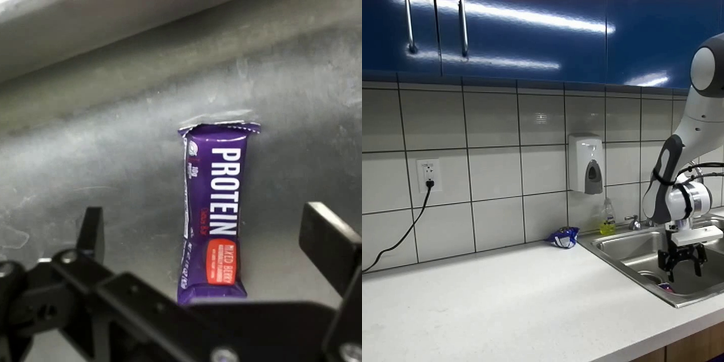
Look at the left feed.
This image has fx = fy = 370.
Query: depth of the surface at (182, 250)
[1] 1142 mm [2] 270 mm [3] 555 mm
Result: 2
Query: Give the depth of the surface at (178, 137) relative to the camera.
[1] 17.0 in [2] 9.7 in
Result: 2
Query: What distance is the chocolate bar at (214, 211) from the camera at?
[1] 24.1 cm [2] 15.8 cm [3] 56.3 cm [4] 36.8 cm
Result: 1
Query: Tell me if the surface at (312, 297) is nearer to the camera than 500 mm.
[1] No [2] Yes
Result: 2
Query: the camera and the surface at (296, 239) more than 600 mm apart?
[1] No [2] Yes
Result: 1
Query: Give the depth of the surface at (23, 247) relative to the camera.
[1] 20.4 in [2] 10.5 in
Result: 2
